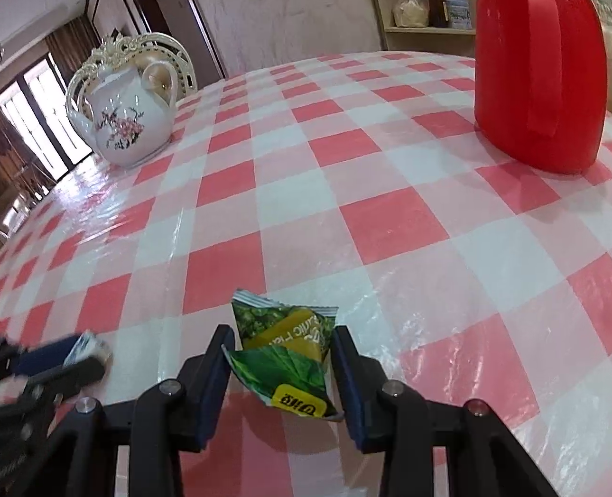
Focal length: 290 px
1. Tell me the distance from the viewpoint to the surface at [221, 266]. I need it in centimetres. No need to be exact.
About 18cm.
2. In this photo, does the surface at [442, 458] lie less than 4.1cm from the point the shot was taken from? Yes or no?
No.
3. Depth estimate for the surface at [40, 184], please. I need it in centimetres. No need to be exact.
About 305cm.
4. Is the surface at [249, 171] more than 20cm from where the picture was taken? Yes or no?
Yes.
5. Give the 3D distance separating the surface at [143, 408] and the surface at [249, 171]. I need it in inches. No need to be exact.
About 9in.
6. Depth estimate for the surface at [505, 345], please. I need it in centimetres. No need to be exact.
About 11cm.
